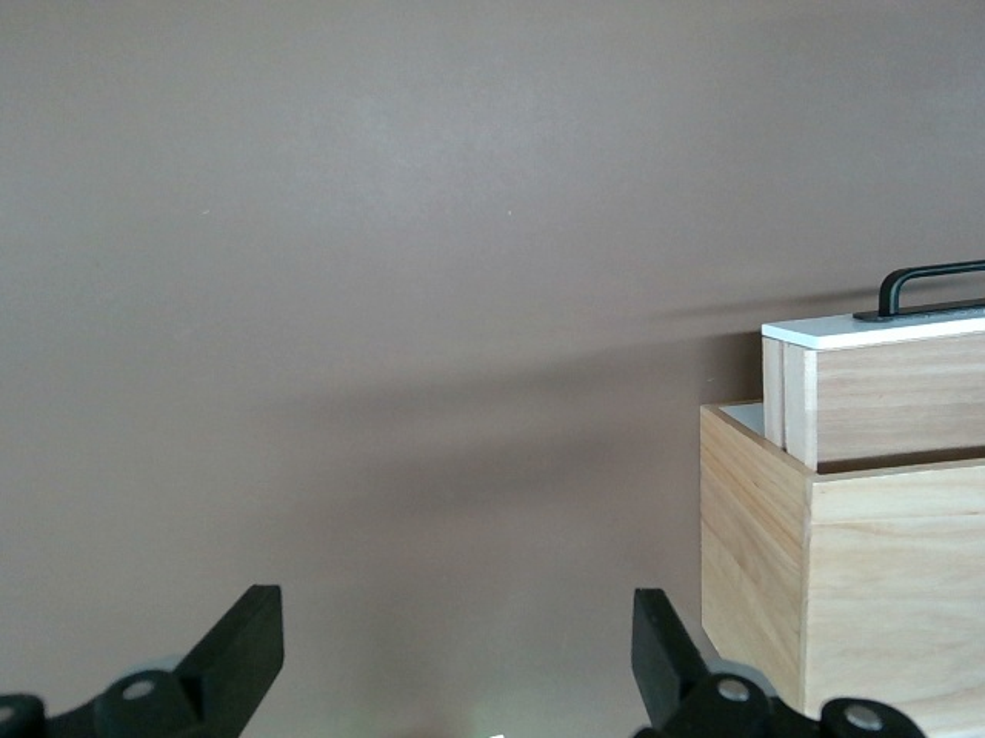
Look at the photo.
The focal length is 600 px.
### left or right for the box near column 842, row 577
Right.

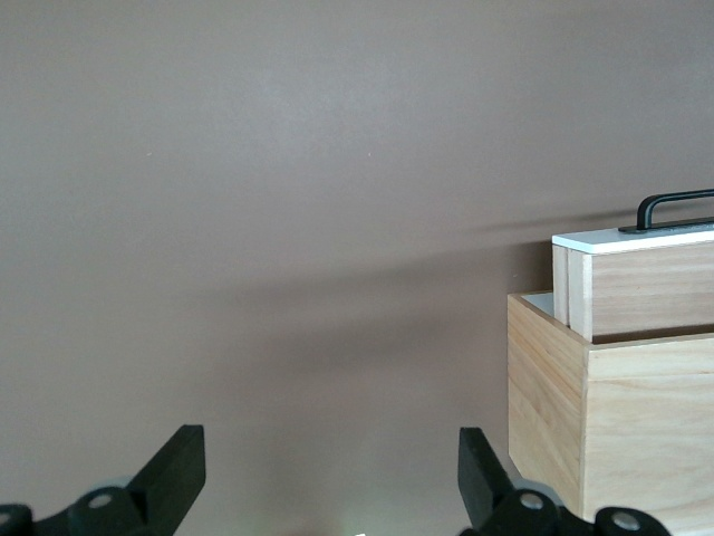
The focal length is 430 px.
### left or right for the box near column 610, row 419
Right.

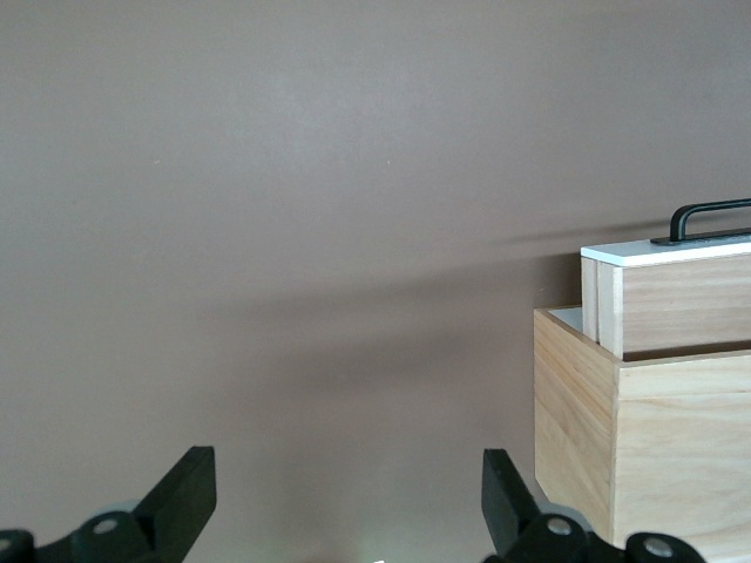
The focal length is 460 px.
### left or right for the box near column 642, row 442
Right.

